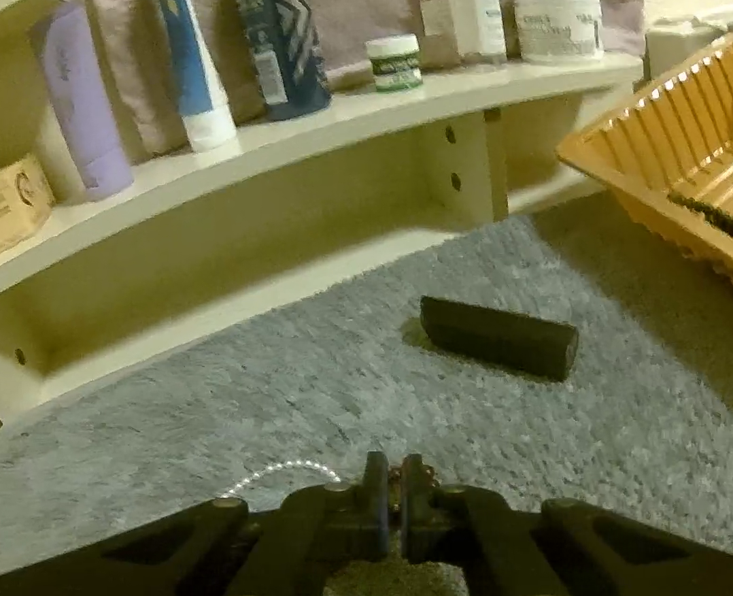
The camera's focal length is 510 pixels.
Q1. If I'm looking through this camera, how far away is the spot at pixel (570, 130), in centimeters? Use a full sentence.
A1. The spot at pixel (570, 130) has a depth from the camera of 40 centimeters.

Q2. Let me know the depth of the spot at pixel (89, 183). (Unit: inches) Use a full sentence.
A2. The camera sees the spot at pixel (89, 183) at a depth of 9 inches.

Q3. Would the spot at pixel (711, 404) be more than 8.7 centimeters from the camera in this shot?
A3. Yes.

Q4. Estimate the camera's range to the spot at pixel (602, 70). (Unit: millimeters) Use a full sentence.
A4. The camera sees the spot at pixel (602, 70) at a depth of 286 millimeters.

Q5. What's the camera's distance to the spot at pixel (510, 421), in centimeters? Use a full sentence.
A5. The estimated depth of the spot at pixel (510, 421) from the camera is 19 centimeters.

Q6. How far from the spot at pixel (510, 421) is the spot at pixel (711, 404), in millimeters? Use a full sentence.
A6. Going straight from the spot at pixel (711, 404) to the spot at pixel (510, 421) covers 85 millimeters.

